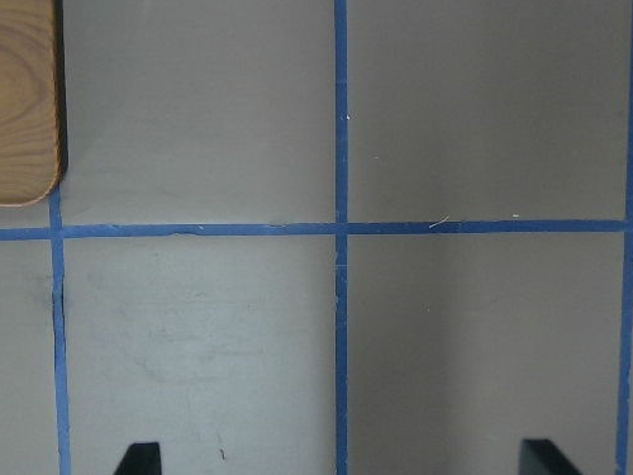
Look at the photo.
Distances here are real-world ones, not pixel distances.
Point [395, 9] and point [342, 222] are 18 centimetres apart.
Point [398, 162] and point [422, 400] are 20 centimetres apart.
Point [507, 228] and point [244, 384] are 26 centimetres apart.
The depth of point [244, 384] is 50 centimetres.
Relative to the camera, point [395, 9] sits at a depth of 48 centimetres.
